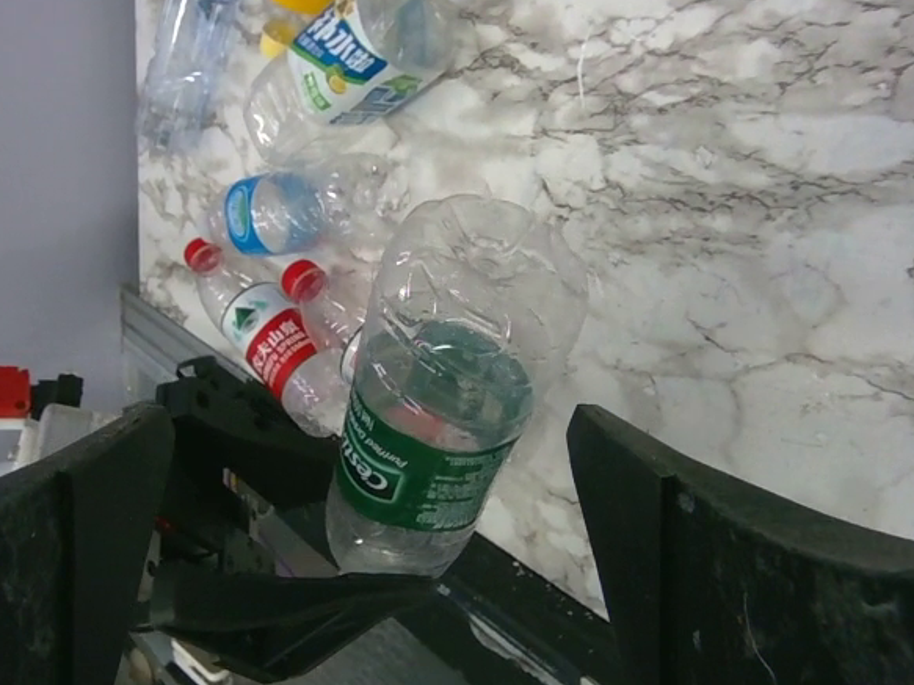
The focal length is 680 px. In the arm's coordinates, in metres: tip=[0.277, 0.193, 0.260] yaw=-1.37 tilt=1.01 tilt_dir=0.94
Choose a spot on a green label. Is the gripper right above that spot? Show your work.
Green label: pixel (413, 483)
Going straight down, the gripper lands at: (764, 296)
Error right in the picture ≈ -0.049 m
Error up in the picture ≈ -0.051 m
Picture right, in the arm's axes = (cos(yaw), sin(yaw)) = (cos(-1.37), sin(-1.37)) = (0.199, -0.980)
Picture up, in the arm's axes = (-sin(yaw), cos(yaw)) = (0.980, 0.199)
Move = error right × picture right + error up × picture up = -0.049 × (0.199, -0.980) + (-0.051) × (0.980, 0.199) = (-0.060, 0.038) m
Target = tip + move = (0.277, 0.193) + (-0.060, 0.038) = (0.217, 0.231) m
Length of the move = √((-0.060)² + 0.038²) = 0.071 m
Lined up (within 0.02 m)? 0.071 ≥ 0.02, so no
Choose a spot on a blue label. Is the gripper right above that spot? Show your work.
Blue label: pixel (237, 209)
Going straight down, the gripper lands at: (764, 296)
Error right in the picture ≈ -0.352 m
Error up in the picture ≈ 0.036 m
Picture right, in the arm's axes = (cos(yaw), sin(yaw)) = (cos(-1.37), sin(-1.37)) = (0.199, -0.980)
Picture up, in the arm's axes = (-sin(yaw), cos(yaw)) = (0.980, 0.199)
Move = error right × picture right + error up × picture up = -0.352 × (0.199, -0.980) + 0.036 × (0.980, 0.199) = (-0.035, 0.352) m
Target = tip + move = (0.277, 0.193) + (-0.035, 0.352) = (0.242, 0.545) m
Length of the move = √((-0.035)² + 0.352²) = 0.354 m
Lined up (within 0.02 m)? 0.354 ≥ 0.02, so no
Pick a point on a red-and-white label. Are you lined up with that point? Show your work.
Red-and-white label: pixel (261, 320)
Going straight down, the gripper lands at: (764, 296)
Error right in the picture ≈ -0.343 m
Error up in the picture ≈ -0.050 m
Picture right, in the arm's axes = (cos(yaw), sin(yaw)) = (cos(-1.37), sin(-1.37)) = (0.199, -0.980)
Picture up, in the arm's axes = (-sin(yaw), cos(yaw)) = (0.980, 0.199)
Move = error right × picture right + error up × picture up = -0.343 × (0.199, -0.980) + (-0.050) × (0.980, 0.199) = (-0.117, 0.326) m
Target = tip + move = (0.277, 0.193) + (-0.117, 0.326) = (0.160, 0.519) m
Length of the move = √((-0.117)² + 0.326²) = 0.346 m
Lined up (within 0.02 m)? 0.346 ≥ 0.02, so no
